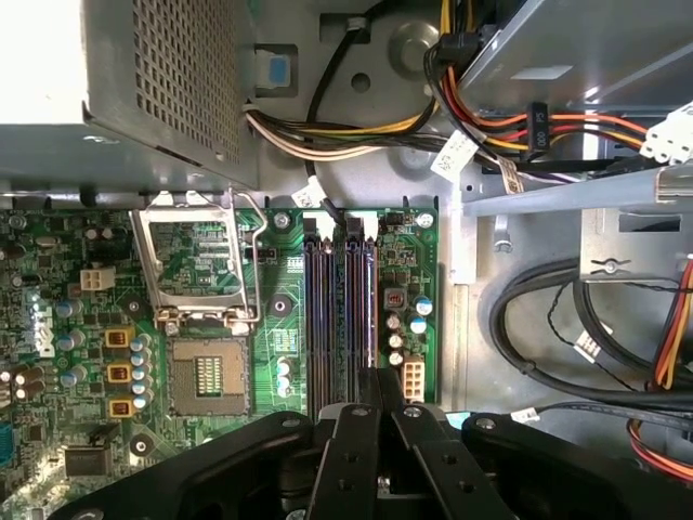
### Range to the open processor socket at pixel 200,374? Use cm. Just the number.
22.1

### What depth would a depth sensor at the camera report for pixel 154,126? Use cm. Just the number.
9.7

### distance camera pixel 460,265
Use cm. Just the number.
22.4

